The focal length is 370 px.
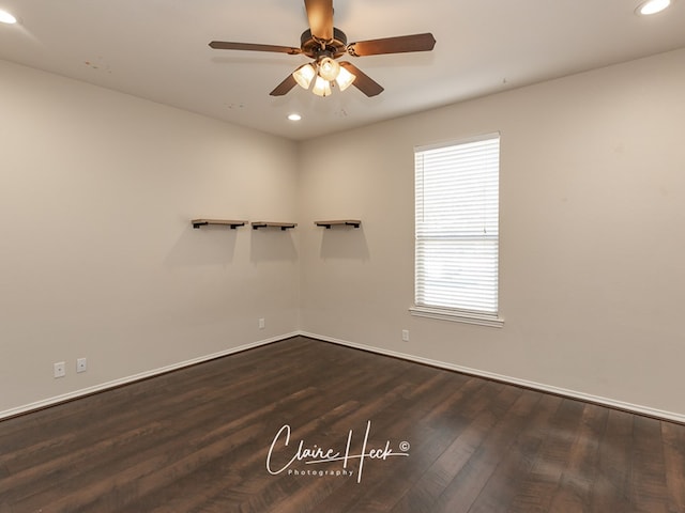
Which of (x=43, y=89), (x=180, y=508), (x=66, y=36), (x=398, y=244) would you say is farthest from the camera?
(x=398, y=244)

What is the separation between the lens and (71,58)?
2.83m

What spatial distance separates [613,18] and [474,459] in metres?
2.90

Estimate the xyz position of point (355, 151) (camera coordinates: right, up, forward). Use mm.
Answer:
(167, 1319, 4645)

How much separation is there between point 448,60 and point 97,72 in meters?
2.86

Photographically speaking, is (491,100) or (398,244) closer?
(491,100)

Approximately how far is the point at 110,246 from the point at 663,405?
4.80 metres

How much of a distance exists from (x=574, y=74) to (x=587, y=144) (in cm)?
61

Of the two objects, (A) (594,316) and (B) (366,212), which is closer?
(A) (594,316)

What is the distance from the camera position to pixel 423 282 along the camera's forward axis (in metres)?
4.15

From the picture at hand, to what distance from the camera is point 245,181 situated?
463cm

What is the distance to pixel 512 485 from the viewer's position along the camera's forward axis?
6.77ft

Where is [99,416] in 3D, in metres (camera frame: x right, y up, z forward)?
(-1.91, -1.25, 2.91)

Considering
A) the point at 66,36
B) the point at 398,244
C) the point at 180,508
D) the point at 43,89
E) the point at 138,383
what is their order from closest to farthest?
the point at 180,508, the point at 66,36, the point at 43,89, the point at 138,383, the point at 398,244

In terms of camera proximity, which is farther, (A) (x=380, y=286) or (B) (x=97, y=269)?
(A) (x=380, y=286)

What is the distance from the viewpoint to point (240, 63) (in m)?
2.91

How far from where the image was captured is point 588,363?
3.14 meters

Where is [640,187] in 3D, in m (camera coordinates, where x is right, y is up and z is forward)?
(2.31, 0.54, 2.88)

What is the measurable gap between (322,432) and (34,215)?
288 centimetres

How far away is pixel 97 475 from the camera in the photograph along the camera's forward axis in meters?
2.18

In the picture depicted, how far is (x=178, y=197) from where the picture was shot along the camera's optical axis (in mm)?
3961

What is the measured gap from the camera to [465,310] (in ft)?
12.6

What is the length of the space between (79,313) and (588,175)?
4.53 m
